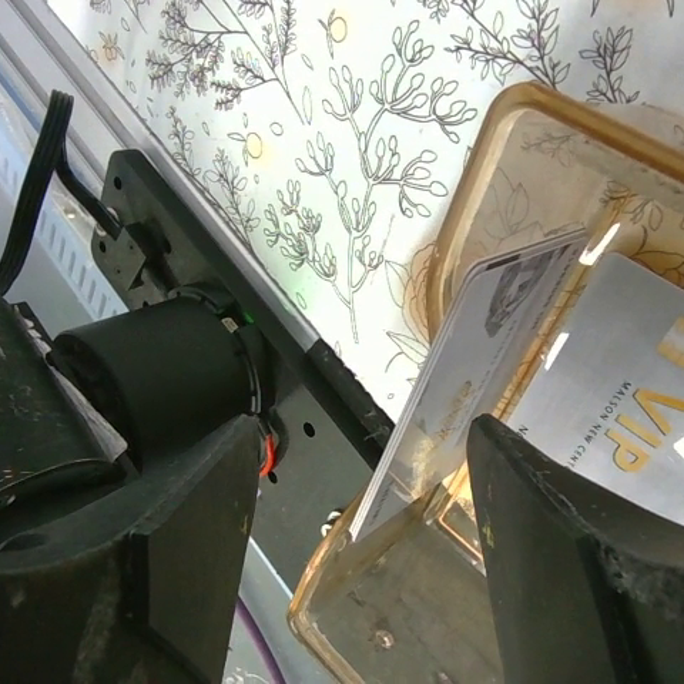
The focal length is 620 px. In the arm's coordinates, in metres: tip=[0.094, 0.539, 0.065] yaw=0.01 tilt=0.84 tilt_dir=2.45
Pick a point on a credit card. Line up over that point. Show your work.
Credit card: pixel (483, 344)
Where the gripper would land: (478, 358)
Gap right in the picture ≈ 0.021 m
Gap up in the picture ≈ 0.020 m
Picture right, in the arm's axes = (cos(yaw), sin(yaw)) = (cos(0.01), sin(0.01)) = (1.000, 0.010)
Picture up, in the arm's axes = (-sin(yaw), cos(yaw)) = (-0.010, 1.000)
Move = gap right × picture right + gap up × picture up = 0.021 × (1.000, 0.010) + 0.020 × (-0.010, 1.000) = (0.021, 0.020) m
Target = tip + move = (0.094, 0.539) + (0.021, 0.020) = (0.115, 0.559) m
Distance to move = √(0.021² + 0.020²) = 0.029 m
Lined up to begin with (within 0.02 m)? 0.029 ≥ 0.02, so no
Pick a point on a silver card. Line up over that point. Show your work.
Silver card: pixel (667, 405)
Where the gripper would land: (478, 358)
Gap right in the picture ≈ 0.055 m
Gap up in the picture ≈ 0.000 m
Picture right, in the arm's axes = (cos(yaw), sin(yaw)) = (cos(0.01), sin(0.01)) = (1.000, 0.010)
Picture up, in the arm's axes = (-sin(yaw), cos(yaw)) = (-0.010, 1.000)
Move = gap right × picture right + gap up × picture up = 0.055 × (1.000, 0.010) + 0.000 × (-0.010, 1.000) = (0.055, 0.001) m
Target = tip + move = (0.094, 0.539) + (0.055, 0.001) = (0.149, 0.540) m
Distance to move = √(0.055² + 0.001²) = 0.055 m
Lined up to begin with (within 0.02 m)? 0.055 ≥ 0.02, so no
